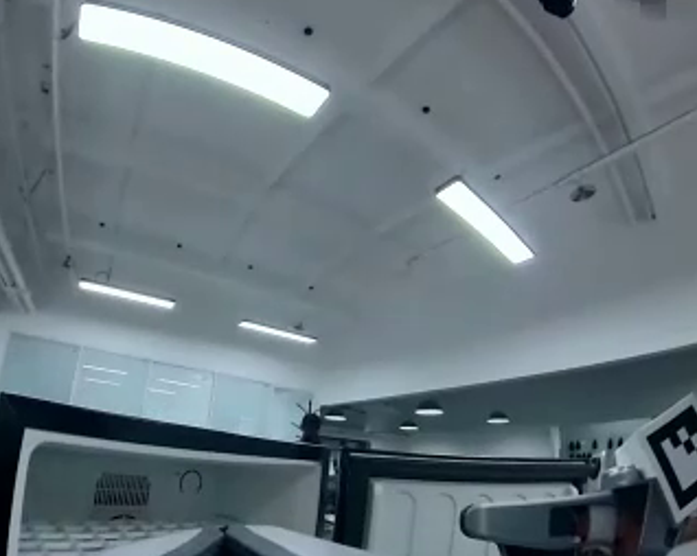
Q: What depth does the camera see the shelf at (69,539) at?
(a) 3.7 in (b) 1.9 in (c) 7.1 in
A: (c)
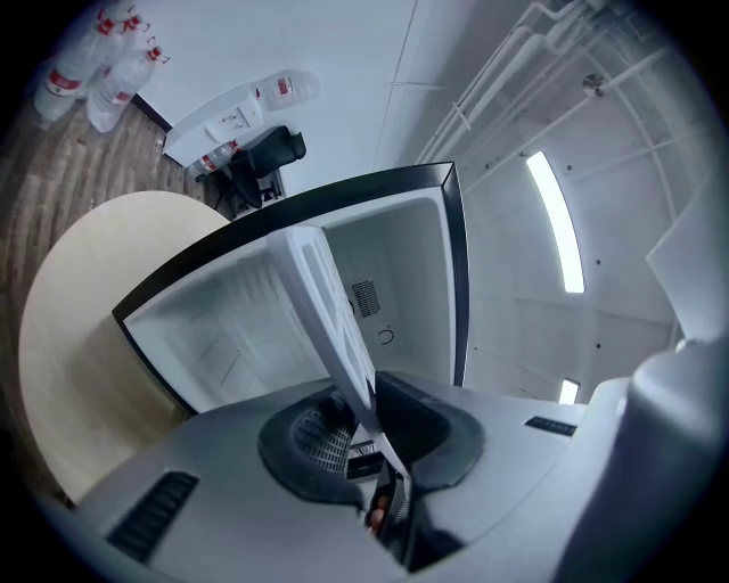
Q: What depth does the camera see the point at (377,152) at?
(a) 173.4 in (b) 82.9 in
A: (b)
